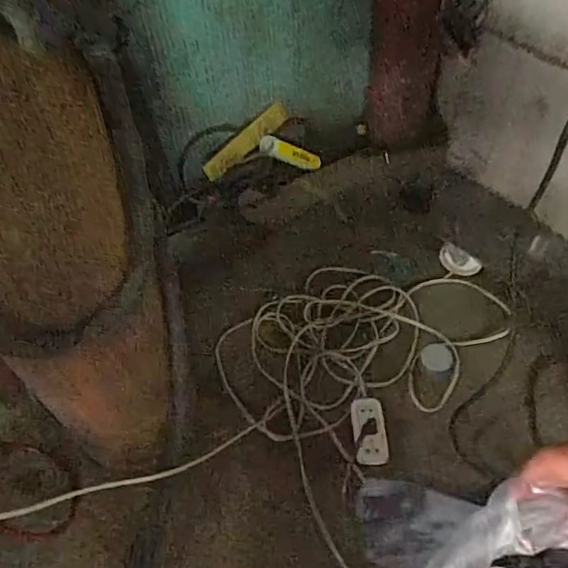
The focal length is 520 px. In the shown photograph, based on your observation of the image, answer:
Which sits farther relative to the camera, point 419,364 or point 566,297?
point 419,364

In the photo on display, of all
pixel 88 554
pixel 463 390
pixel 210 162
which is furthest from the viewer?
pixel 210 162

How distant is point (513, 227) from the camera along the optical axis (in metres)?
0.891

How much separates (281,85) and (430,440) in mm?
845

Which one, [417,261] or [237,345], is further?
[417,261]

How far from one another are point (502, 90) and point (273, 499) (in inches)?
30.74

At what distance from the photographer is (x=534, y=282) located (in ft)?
3.028

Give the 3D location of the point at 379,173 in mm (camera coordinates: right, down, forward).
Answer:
(253, -292, 1361)

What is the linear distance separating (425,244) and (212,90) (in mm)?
624

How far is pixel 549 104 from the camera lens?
0.746m

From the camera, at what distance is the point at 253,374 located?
1033 millimetres

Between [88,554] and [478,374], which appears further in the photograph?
[478,374]

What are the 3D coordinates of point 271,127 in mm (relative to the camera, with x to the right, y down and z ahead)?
(-33, -414, 1365)

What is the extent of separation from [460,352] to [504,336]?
0.098 m

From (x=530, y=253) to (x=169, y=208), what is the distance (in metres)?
0.841

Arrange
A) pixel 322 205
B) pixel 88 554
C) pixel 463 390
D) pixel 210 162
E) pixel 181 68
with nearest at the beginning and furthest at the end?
pixel 88 554 < pixel 463 390 < pixel 181 68 < pixel 210 162 < pixel 322 205

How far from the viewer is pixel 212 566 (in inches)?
35.20

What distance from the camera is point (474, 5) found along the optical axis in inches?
51.73

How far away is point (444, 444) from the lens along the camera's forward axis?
0.948 m

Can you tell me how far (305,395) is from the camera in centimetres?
100.1

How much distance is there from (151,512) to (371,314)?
0.576 m

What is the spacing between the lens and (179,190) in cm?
129.7

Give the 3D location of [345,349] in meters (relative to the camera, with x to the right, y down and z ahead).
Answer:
(0.127, 0.135, 1.063)
